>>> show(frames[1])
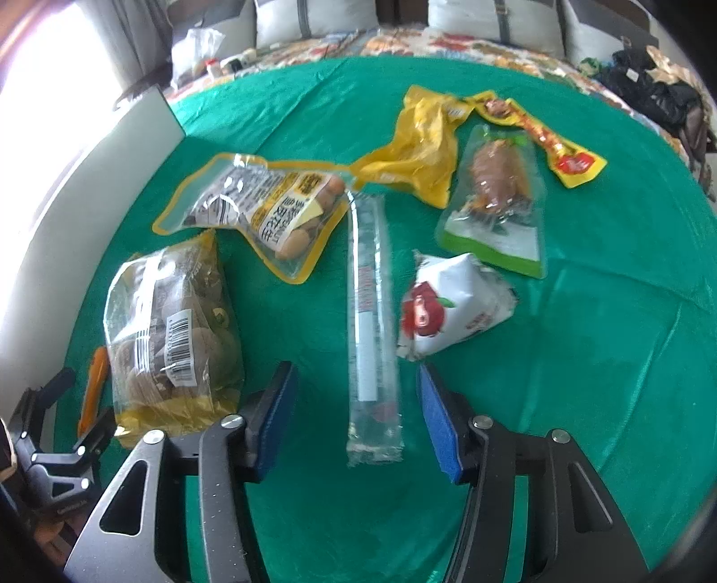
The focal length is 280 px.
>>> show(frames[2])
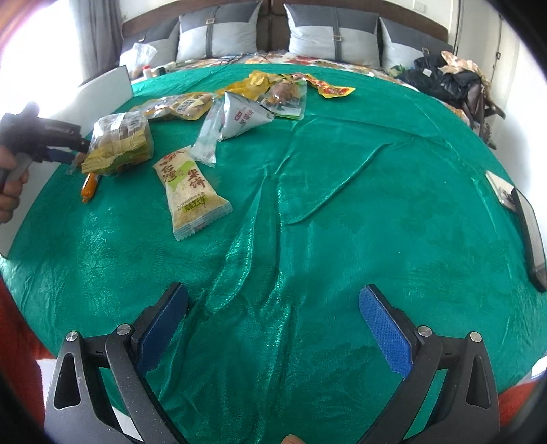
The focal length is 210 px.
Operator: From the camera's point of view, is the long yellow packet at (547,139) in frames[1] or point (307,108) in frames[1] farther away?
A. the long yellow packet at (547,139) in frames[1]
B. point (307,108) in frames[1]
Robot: B.
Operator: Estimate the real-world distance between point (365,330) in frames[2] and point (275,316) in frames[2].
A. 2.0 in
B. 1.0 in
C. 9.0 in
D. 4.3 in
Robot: A.
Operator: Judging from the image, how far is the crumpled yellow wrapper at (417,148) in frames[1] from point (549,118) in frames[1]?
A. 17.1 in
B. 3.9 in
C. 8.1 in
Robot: C.
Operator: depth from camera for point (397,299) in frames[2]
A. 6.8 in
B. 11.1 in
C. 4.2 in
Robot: C.
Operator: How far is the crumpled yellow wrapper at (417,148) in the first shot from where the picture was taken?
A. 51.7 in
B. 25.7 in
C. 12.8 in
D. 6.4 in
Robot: D.
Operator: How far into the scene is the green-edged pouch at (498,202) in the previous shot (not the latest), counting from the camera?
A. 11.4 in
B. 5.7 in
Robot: B.
